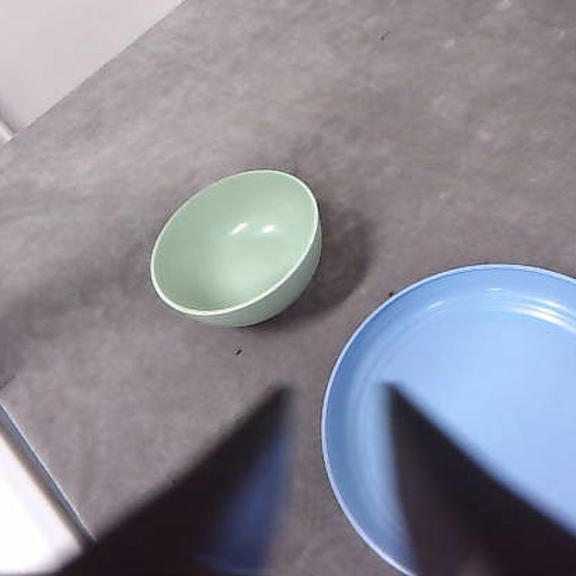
Seen from the wrist camera, the bowl seen at (234, 244) is offset from the fingertips by 3in to the left.
Ignoring sideways offset, the bowl seen at (234, 244) is ahead of the fingertips along the approach axis by 15in.
